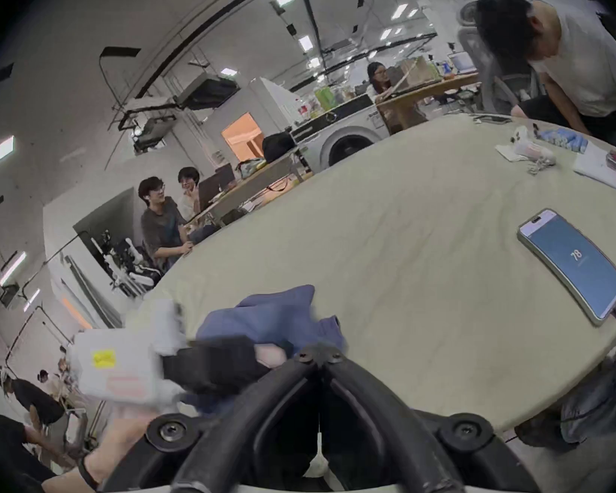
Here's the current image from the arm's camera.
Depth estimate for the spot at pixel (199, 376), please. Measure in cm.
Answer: It's 15 cm away.
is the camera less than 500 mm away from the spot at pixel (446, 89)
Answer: no
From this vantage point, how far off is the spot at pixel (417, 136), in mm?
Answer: The spot at pixel (417, 136) sits about 745 mm away.
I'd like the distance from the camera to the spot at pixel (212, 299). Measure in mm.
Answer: 489 mm from the camera.
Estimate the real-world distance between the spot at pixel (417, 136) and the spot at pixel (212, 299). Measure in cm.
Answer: Close to 95 cm.
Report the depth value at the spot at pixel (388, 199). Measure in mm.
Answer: The spot at pixel (388, 199) sits about 418 mm away.
